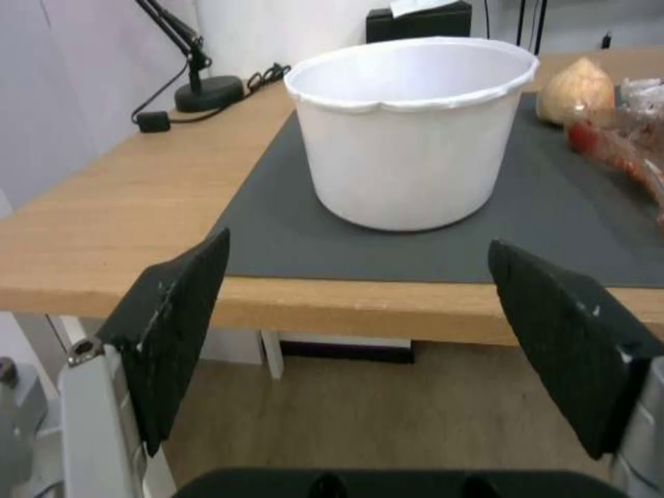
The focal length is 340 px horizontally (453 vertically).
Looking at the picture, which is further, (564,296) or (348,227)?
(348,227)

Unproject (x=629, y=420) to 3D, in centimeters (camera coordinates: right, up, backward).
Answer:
(6.7, -2.9, -7.5)

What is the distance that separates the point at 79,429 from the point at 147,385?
1.6cm

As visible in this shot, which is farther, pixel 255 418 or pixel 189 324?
pixel 255 418

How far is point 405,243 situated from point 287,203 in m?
0.132

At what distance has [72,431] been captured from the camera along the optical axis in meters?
0.060

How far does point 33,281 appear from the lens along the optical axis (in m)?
0.310

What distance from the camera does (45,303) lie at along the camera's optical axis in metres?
0.310

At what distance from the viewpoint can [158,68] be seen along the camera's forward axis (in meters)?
0.863

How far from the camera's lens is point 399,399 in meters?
1.078

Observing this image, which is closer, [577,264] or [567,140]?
[577,264]

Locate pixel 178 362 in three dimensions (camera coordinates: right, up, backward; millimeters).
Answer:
(-41, -23, -89)

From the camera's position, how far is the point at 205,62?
0.670m

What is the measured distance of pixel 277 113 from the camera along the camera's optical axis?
588 mm

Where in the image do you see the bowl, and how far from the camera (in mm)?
[408, 137], 239 mm

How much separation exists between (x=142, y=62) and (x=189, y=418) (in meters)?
0.825

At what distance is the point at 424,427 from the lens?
1004 mm

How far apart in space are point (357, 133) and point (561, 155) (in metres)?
0.259
